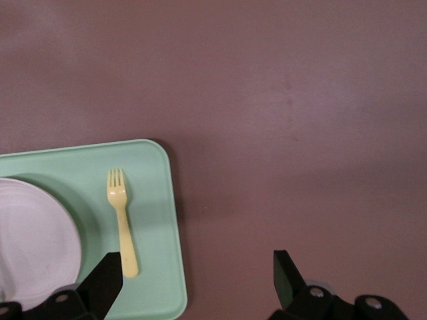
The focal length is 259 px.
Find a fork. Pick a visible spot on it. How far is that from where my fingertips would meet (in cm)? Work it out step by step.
Where the fingertips would meet: pixel (198, 255), depth ≈ 16.4 cm
Fork: pixel (122, 220), depth ≈ 36.2 cm
Forward = object depth − fingertip depth = 36.2 − 16.4 = 19.8 cm
Right of the fingertips ≈ -11.9 cm
Down from the fingertips ≈ 2.4 cm
Straight-line distance = √(forward² + right² + down²) = √(19.8² + (-11.9)² + 2.4²) = 23.2 cm
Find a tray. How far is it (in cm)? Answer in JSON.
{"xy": [157, 220], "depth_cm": 36.4}
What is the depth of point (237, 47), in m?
0.34
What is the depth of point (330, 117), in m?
0.35
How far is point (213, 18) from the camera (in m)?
0.33
